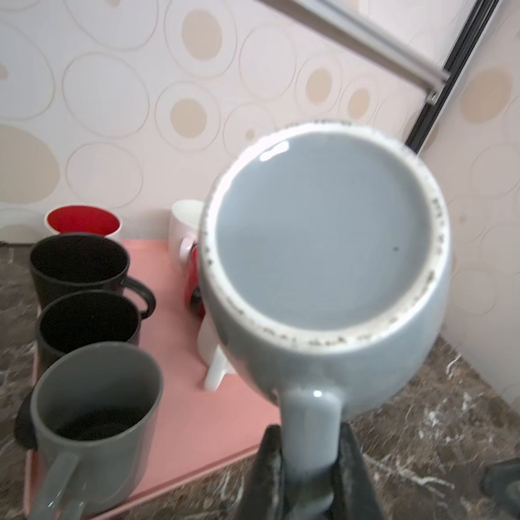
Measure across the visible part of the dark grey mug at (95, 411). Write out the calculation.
Physical span ≈ 13.0 cm
Opposite edges: (90, 514), (99, 343)
Apparent span = √((99 - 90)² + (514 - 343)²) = 171 px
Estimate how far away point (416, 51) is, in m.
0.63
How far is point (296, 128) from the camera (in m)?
0.08
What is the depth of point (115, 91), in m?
0.43
